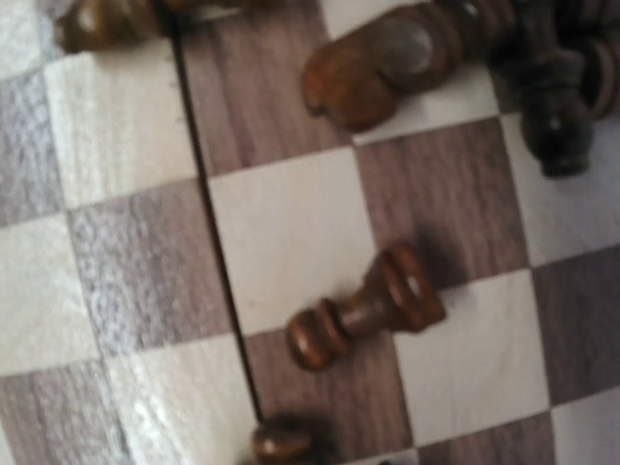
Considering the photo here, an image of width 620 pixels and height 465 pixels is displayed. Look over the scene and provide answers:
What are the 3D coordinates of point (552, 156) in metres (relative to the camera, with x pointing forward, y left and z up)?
(0.077, -0.042, 0.013)

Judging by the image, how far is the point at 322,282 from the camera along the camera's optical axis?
0.093 meters

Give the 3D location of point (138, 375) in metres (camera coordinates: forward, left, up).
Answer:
(0.095, 0.034, -0.029)

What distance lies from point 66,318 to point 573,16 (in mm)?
113

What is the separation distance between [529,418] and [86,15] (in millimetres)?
116

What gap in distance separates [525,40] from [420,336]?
5.8 centimetres

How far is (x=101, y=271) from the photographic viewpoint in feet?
0.308

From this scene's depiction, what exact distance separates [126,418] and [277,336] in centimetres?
3.6

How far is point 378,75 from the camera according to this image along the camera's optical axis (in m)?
0.078

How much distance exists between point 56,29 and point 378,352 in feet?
0.284

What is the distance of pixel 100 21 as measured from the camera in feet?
0.261

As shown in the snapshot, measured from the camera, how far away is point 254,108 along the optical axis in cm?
9.2

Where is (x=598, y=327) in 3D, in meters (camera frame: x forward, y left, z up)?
(0.093, -0.061, -0.020)

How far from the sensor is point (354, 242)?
0.093 metres

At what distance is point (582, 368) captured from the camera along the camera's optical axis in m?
0.094

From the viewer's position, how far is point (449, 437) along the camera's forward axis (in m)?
0.094

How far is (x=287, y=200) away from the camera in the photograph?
0.093 metres
